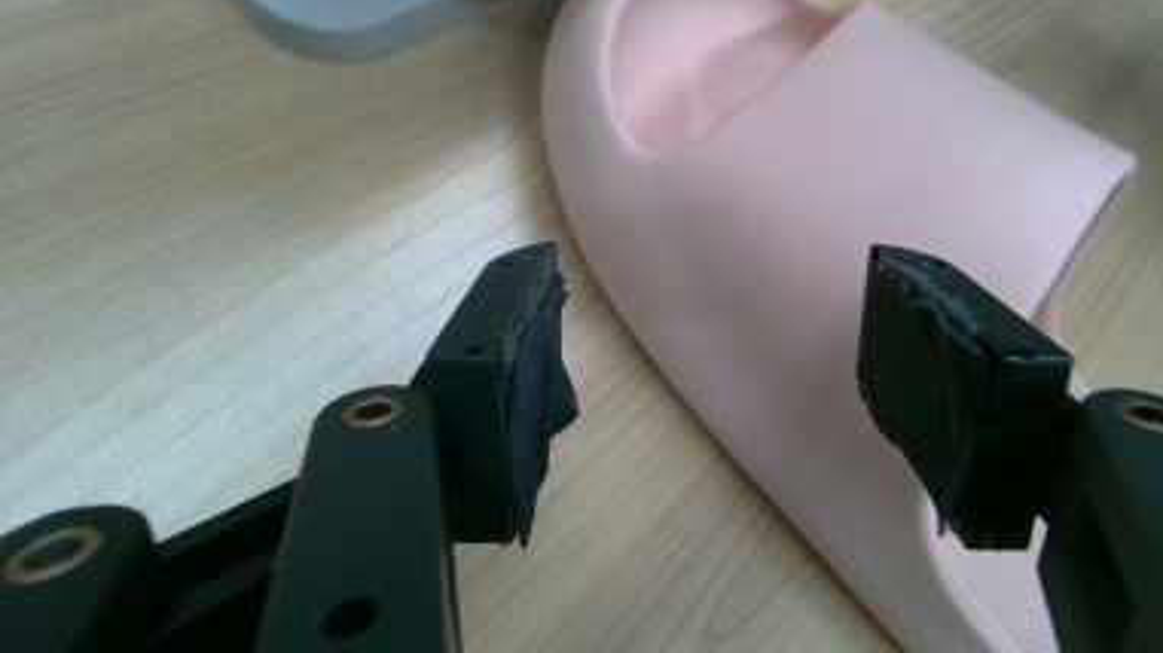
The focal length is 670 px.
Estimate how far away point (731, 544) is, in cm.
16.3
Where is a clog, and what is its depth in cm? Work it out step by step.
Location: (773, 135)
Opposite edges: (733, 454), (965, 63)
Size in pixels = √((965 - 733)² + (454 - 63)²) = 455 px
Physical size ≈ 10.9 cm
Distance = focal length × physical size / size in pixels = 670 × 10.9 / 455 = 16.1 cm
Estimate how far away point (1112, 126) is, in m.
0.297
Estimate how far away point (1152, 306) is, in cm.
26.1
